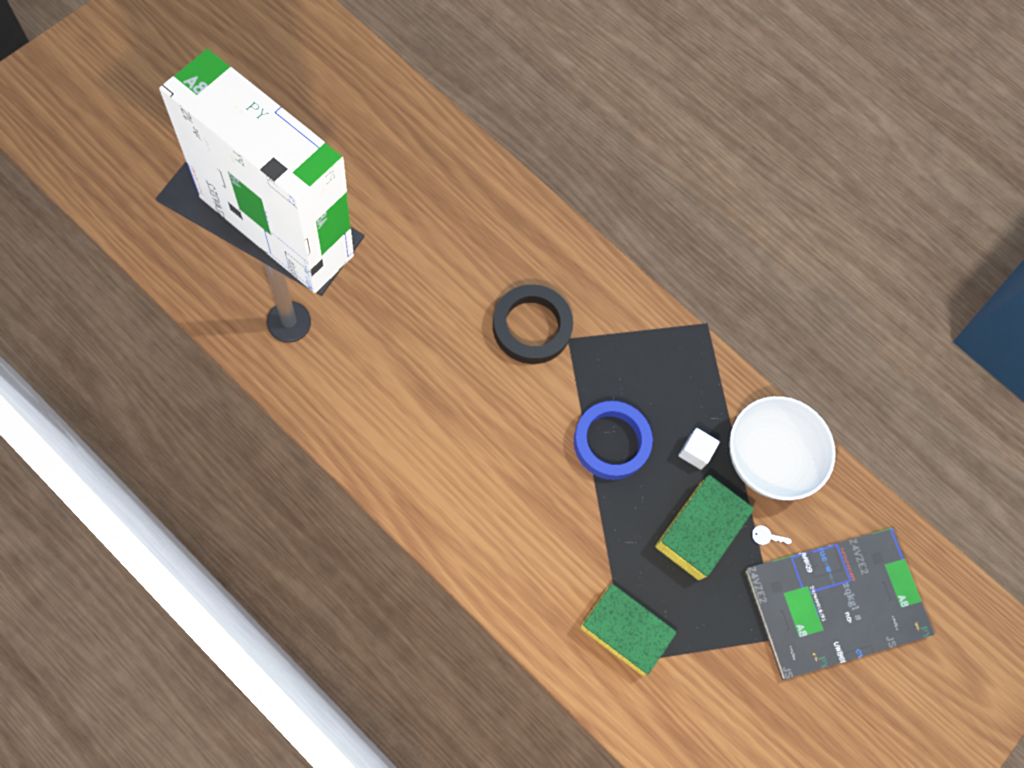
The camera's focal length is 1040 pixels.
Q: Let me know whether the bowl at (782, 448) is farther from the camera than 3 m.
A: no
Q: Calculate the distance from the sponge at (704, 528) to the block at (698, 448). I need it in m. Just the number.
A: 0.11
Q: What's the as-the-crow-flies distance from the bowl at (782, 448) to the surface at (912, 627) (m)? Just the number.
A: 0.29
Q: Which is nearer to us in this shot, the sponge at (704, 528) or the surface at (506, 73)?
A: sponge at (704, 528)
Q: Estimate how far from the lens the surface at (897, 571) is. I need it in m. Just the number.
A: 1.39
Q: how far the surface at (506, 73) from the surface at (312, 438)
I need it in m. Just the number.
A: 1.49
